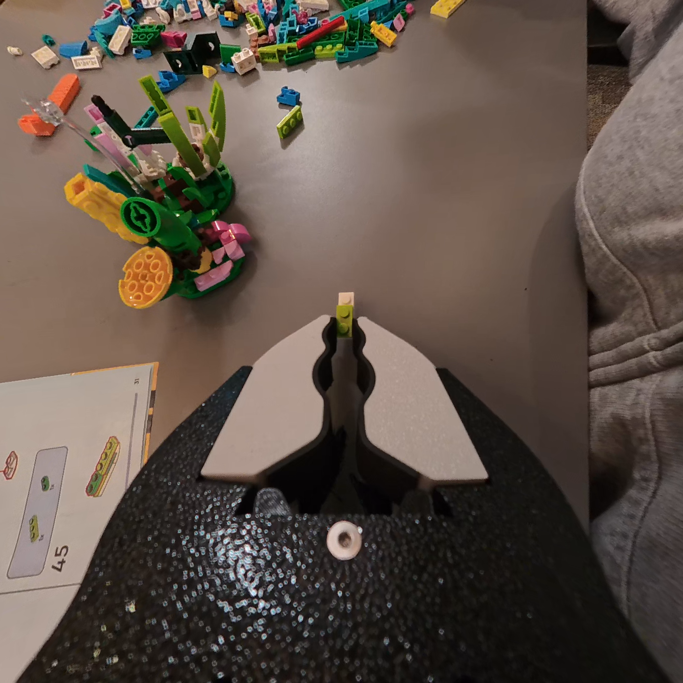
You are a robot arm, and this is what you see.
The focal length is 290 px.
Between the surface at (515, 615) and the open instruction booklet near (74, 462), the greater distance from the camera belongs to the open instruction booklet near (74, 462).
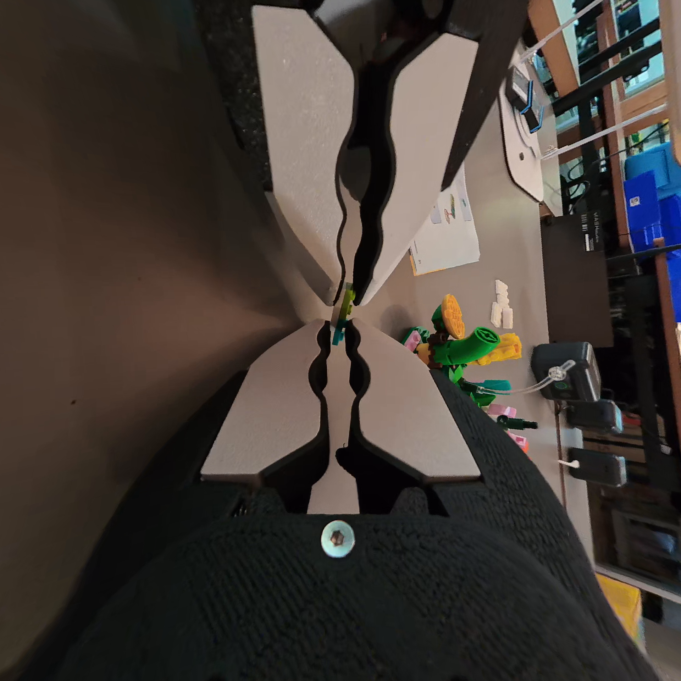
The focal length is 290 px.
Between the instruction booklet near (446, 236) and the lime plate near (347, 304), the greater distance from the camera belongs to the instruction booklet.
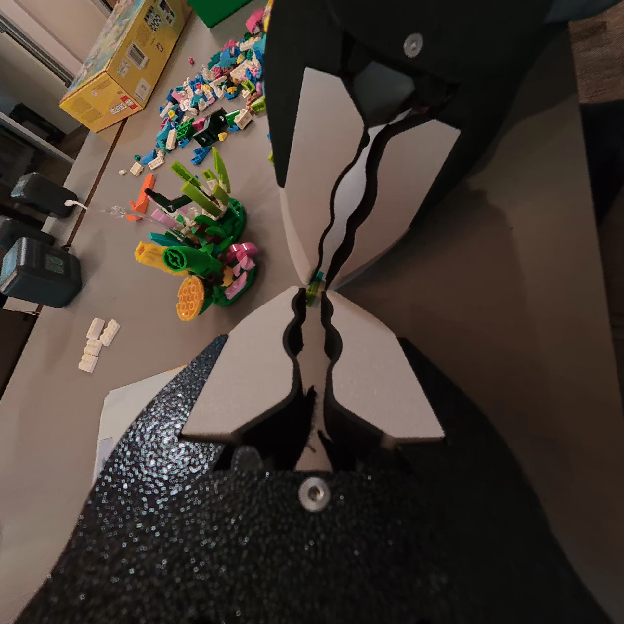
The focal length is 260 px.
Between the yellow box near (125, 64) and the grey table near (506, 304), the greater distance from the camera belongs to the yellow box.
